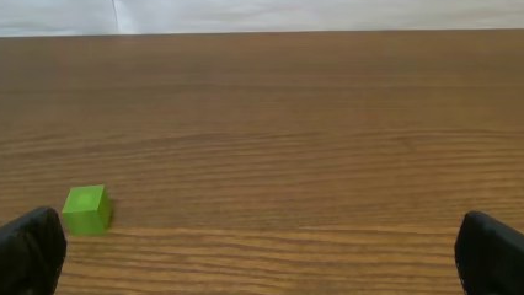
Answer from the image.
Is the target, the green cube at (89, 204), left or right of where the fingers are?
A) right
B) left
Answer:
B
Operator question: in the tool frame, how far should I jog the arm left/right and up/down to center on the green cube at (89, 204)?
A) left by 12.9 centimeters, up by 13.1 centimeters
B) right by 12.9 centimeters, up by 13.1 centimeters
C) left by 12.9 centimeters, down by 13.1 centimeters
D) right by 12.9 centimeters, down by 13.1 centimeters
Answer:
C
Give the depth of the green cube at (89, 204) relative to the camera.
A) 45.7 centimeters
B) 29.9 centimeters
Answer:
B
